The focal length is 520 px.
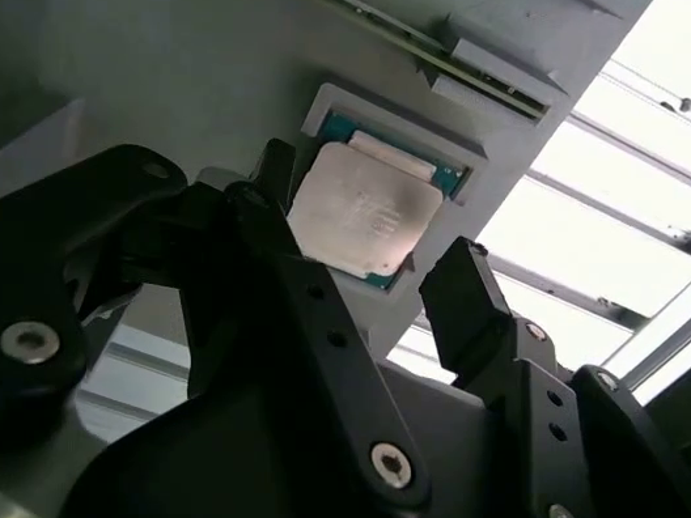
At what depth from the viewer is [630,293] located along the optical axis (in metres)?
0.211

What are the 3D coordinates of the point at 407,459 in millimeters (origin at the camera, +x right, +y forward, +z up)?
(8, 65, -25)

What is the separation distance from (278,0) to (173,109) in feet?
0.159

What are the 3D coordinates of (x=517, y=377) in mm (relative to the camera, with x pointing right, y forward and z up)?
(31, 96, -22)

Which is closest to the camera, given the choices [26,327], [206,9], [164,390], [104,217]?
[26,327]

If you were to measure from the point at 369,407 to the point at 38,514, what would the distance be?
39mm

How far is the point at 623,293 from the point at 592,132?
0.243ft

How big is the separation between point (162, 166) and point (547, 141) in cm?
12.2

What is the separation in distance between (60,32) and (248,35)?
2.25 inches

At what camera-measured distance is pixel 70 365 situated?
6.0 cm

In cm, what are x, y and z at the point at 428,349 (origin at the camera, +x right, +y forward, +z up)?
(3.7, 23.2, -4.0)

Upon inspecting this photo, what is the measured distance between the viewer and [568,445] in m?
0.083

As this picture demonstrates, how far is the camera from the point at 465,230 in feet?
0.614

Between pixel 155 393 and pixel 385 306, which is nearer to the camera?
pixel 385 306

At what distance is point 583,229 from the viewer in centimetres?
19.4

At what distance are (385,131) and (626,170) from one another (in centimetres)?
9.0

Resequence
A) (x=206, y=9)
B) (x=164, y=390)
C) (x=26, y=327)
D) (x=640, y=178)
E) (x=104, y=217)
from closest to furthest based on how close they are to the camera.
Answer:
(x=26, y=327) → (x=104, y=217) → (x=206, y=9) → (x=640, y=178) → (x=164, y=390)

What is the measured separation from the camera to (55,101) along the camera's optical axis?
0.521 feet

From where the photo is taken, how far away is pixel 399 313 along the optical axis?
21.0 cm

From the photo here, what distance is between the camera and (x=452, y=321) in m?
0.133

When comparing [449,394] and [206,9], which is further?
[206,9]

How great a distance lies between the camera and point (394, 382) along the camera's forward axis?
8.6cm

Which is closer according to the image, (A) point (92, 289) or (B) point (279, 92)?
(A) point (92, 289)
